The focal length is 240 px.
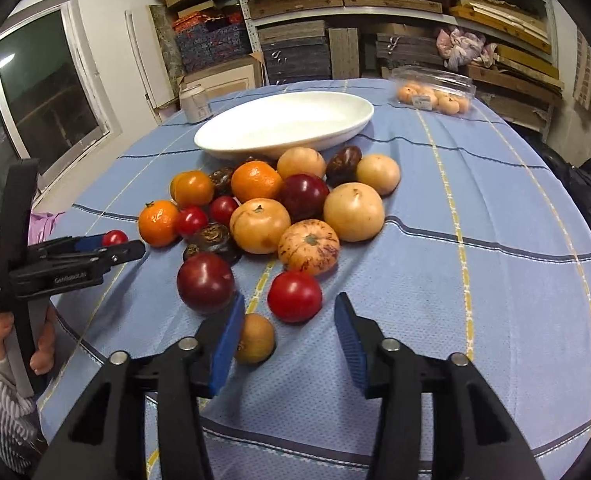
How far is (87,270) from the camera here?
0.347 ft

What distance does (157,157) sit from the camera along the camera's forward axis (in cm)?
38.8

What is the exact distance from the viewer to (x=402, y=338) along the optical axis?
4.91 inches

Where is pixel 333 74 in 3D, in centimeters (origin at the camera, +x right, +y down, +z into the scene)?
(23.0, -96.3, 114.6)

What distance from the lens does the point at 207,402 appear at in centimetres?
11.2

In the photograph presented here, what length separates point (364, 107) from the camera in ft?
0.99

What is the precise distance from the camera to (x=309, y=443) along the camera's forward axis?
91mm

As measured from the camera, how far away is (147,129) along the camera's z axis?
122.7 cm

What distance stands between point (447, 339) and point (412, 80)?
1.538 ft

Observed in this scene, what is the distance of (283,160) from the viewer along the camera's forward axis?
207 mm

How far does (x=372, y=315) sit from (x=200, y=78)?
5.524ft

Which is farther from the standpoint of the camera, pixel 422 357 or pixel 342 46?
pixel 342 46

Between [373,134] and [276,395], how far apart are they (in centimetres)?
31.9

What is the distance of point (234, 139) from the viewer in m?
0.34

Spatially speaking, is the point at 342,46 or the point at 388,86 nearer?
the point at 388,86

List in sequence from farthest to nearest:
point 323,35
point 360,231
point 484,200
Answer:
point 323,35 > point 484,200 > point 360,231

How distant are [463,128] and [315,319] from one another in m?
0.39

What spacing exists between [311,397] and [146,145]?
22.74 inches

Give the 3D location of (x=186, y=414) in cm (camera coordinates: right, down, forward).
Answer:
(-2.7, 4.4, 4.4)

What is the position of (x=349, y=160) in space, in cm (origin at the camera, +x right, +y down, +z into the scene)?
(4.9, -7.2, 20.6)

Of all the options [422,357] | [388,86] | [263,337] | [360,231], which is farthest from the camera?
[388,86]

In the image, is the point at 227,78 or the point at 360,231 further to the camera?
the point at 227,78

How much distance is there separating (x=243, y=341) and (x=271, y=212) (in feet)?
0.30
